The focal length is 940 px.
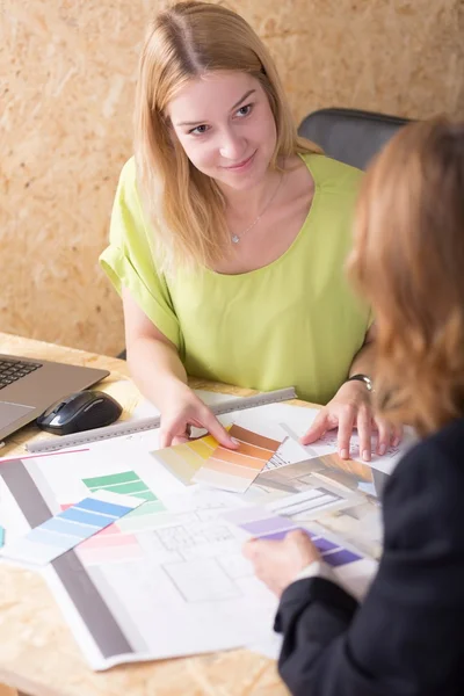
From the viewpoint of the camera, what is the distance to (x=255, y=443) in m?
1.31

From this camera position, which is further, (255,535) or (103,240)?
(103,240)

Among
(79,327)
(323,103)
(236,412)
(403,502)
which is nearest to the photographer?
(403,502)

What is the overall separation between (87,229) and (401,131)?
1679 mm

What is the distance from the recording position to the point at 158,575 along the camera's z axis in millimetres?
1014

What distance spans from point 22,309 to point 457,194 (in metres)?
1.90

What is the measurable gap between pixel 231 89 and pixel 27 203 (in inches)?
43.0

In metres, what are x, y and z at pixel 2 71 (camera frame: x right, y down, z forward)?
(-0.55, -0.66, 2.24)

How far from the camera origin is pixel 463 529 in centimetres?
74

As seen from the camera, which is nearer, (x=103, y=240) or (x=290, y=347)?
(x=290, y=347)

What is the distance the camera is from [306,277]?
5.18 ft

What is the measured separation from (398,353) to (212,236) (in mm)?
835

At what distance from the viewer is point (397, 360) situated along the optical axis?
2.69ft

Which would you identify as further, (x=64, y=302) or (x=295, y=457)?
(x=64, y=302)

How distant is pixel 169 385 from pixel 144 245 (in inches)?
12.7

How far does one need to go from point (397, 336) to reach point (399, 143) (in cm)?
17

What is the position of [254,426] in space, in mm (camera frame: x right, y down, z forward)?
(33, 114, 1368)

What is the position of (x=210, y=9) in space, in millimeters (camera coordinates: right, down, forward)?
(-34, -534, 1483)

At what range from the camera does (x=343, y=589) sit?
936 mm

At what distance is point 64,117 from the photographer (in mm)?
2299

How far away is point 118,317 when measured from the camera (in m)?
2.52

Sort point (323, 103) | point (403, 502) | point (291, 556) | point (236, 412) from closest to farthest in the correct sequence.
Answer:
point (403, 502), point (291, 556), point (236, 412), point (323, 103)

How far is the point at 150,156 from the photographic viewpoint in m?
1.56
